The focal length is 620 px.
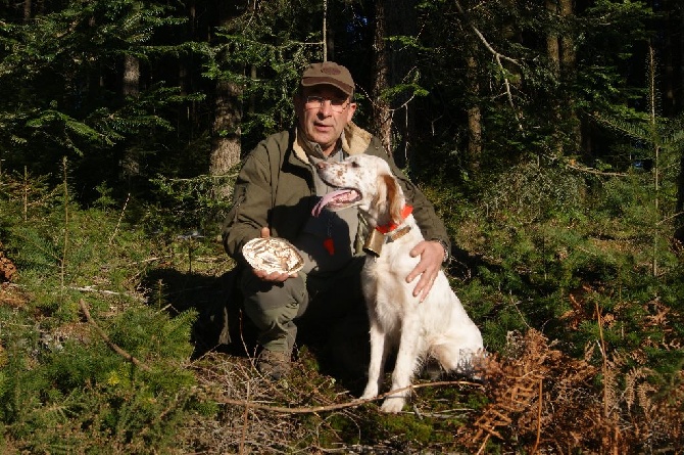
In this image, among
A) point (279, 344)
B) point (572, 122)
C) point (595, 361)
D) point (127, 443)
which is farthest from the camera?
point (572, 122)

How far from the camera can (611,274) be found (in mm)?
4355

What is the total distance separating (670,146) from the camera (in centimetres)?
360

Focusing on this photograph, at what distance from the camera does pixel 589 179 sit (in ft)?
18.6

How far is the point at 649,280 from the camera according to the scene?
360 cm

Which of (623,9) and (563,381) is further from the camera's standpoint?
(623,9)

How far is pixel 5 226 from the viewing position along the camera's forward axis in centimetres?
522

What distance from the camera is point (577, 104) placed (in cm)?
577

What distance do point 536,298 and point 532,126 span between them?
2.27 meters

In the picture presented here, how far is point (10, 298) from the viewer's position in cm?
445

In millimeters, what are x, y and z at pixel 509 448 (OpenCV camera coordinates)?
(771, 1012, 2844)

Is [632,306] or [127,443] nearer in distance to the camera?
[127,443]

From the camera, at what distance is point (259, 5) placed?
6.91 metres

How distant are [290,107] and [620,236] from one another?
3382 millimetres

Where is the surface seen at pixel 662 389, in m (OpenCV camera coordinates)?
(1.18, 0.60, 2.29)

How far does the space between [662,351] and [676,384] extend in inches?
16.7

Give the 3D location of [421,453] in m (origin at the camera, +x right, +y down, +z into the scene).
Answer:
(0.35, 1.01, 2.77)

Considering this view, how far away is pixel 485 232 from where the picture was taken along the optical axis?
20.5ft

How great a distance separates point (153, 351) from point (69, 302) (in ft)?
3.72

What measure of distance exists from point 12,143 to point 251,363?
521 centimetres

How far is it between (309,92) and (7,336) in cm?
222

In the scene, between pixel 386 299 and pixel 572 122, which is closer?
pixel 386 299

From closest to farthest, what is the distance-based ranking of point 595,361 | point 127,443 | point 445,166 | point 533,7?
1. point 127,443
2. point 595,361
3. point 533,7
4. point 445,166
